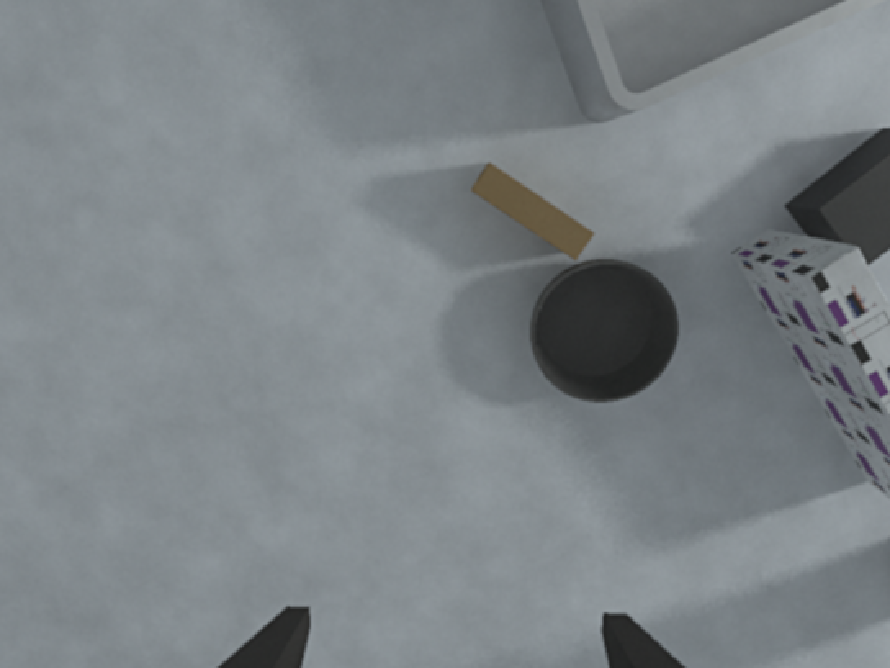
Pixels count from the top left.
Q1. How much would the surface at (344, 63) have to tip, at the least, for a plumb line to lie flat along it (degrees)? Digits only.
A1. 90

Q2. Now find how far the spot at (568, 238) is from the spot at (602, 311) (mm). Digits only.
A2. 83

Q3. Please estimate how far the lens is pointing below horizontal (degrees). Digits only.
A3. 76

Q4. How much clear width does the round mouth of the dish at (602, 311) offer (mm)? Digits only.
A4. 100

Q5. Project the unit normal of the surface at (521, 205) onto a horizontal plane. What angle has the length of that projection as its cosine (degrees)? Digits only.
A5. 90

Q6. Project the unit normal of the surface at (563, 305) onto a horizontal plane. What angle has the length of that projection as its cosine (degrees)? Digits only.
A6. 90

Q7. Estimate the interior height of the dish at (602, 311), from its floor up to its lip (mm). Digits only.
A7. 36

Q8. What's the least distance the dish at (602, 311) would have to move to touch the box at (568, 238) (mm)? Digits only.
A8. 6

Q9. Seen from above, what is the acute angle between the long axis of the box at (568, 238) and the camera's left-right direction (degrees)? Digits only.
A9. 33

